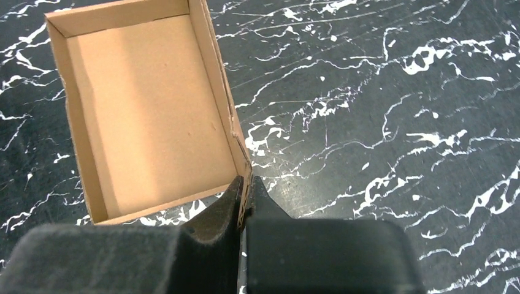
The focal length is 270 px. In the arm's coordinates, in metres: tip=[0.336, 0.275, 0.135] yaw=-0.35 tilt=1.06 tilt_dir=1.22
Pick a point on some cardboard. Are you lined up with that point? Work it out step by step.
Cardboard: pixel (163, 156)
Going straight down, the gripper lands at: (251, 188)
Error right in the image ≈ -0.088 m
Error up in the image ≈ 0.033 m
Image right, in the arm's axes = (cos(yaw), sin(yaw)) = (cos(-0.35), sin(-0.35)) = (0.939, -0.343)
Image up, in the arm's axes = (-sin(yaw), cos(yaw)) = (0.343, 0.939)
Move = error right × image right + error up × image up = -0.088 × (0.939, -0.343) + 0.033 × (0.343, 0.939) = (-0.071, 0.061) m
Goal = tip + move = (0.336, 0.275) + (-0.071, 0.061) = (0.265, 0.336) m
Distance to move = √((-0.071)² + 0.061²) = 0.094 m
Lined up (within 0.02 m)? 0.094 ≥ 0.02, so no
